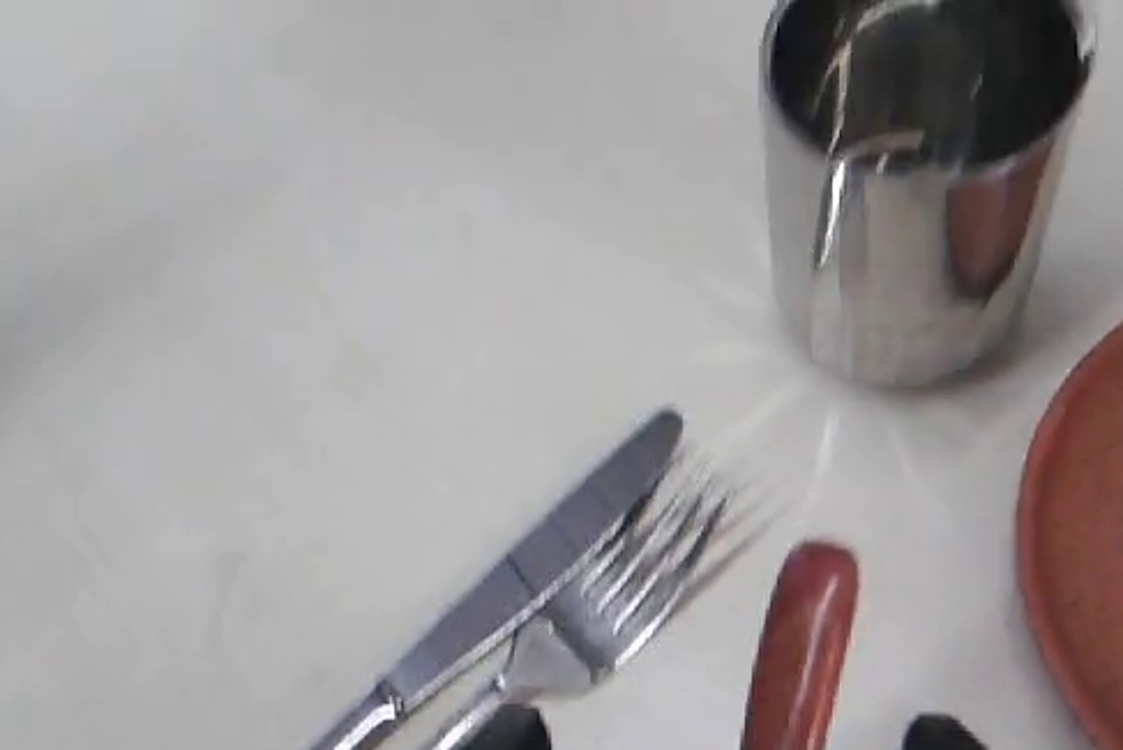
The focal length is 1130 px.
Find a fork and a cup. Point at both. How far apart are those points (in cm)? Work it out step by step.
Fork: at (607, 612), depth ≈ 27.7 cm
Cup: at (918, 116), depth ≈ 25.4 cm
Gap in the image plane ≈ 13.3 cm
Depth gap = 27.7 - 25.4 = 2.3 cm
Total distance = sqrt(gap in the image plane^2 + depth gap^2) = sqrt(13.3^2 + 2.3^2) = 13.5 cm
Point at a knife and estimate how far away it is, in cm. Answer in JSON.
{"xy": [561, 543], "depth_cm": 28.5}
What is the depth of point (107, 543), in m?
0.301
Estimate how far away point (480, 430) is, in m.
0.301
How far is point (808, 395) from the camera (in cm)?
29.4
